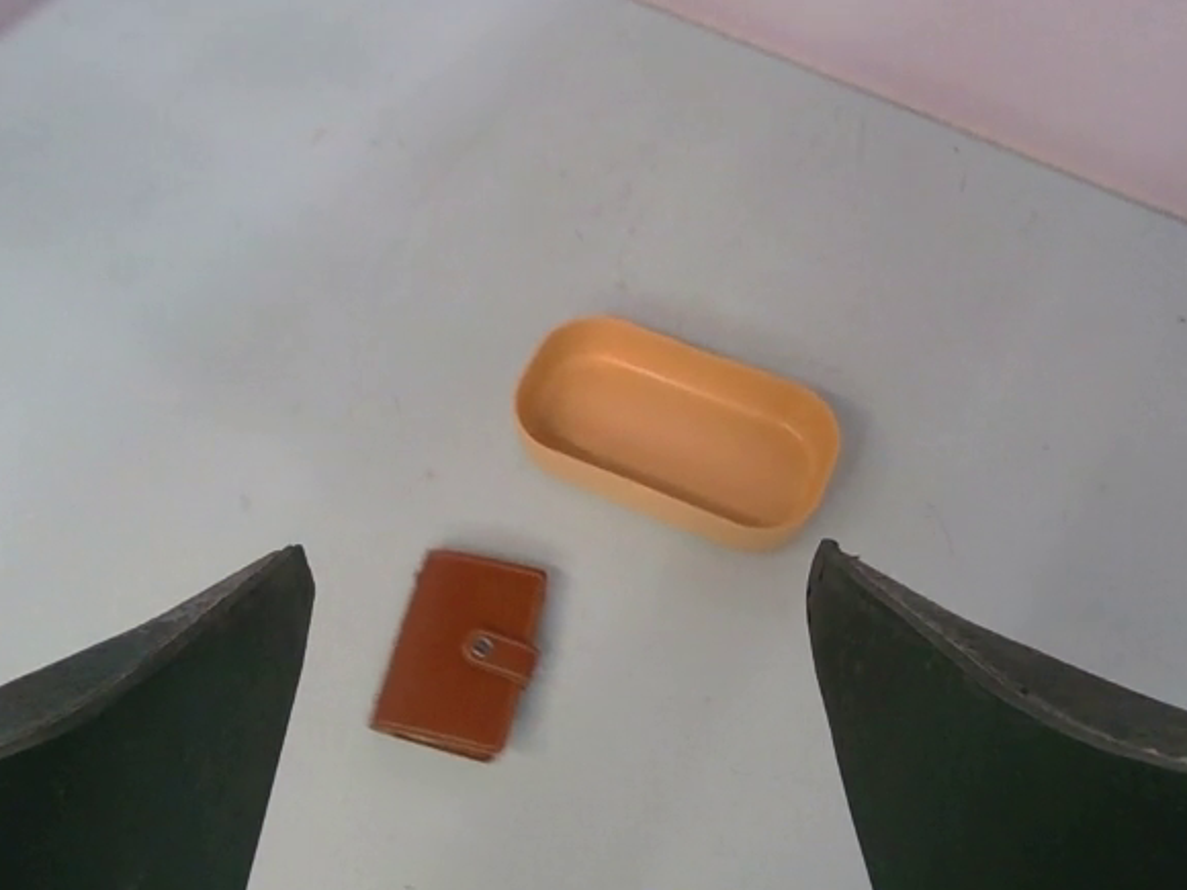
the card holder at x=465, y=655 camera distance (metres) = 0.474
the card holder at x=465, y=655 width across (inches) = 3.0
